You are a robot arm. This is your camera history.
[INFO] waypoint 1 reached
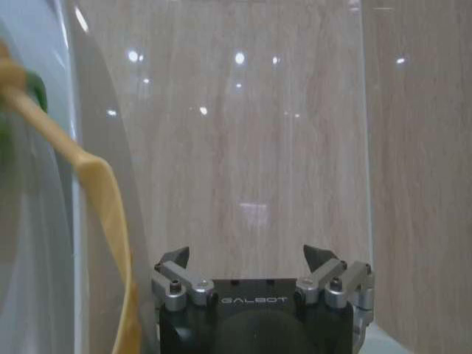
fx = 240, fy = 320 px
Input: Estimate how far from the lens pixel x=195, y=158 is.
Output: The distance from the camera to pixel x=195, y=158 is 22.8 inches.
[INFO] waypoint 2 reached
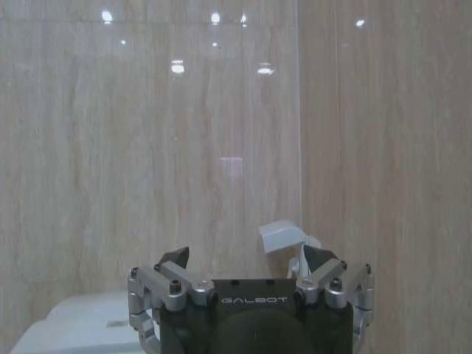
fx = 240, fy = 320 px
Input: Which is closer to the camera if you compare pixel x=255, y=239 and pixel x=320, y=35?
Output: Of pixel x=255, y=239 and pixel x=320, y=35, the shallower in depth is pixel x=320, y=35.
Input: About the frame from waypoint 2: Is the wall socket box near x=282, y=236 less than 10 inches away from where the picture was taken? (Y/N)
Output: N.
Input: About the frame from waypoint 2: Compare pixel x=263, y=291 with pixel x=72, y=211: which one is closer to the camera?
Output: Of pixel x=72, y=211 and pixel x=263, y=291, the one nearer the lens is pixel x=263, y=291.
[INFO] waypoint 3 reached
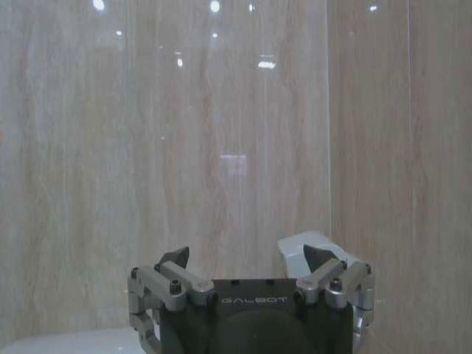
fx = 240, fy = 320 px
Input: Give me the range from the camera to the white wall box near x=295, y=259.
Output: In this image, the depth of the white wall box near x=295, y=259 is roughly 16.0 inches.
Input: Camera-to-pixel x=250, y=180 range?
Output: Seen from the camera, pixel x=250, y=180 lies at a depth of 20.9 inches.
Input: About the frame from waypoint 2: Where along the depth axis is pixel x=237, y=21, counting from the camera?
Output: Pixel x=237, y=21 is at a depth of 29.2 inches.
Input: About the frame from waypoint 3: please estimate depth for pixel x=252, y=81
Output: The picture puts pixel x=252, y=81 at a depth of 21.4 inches.
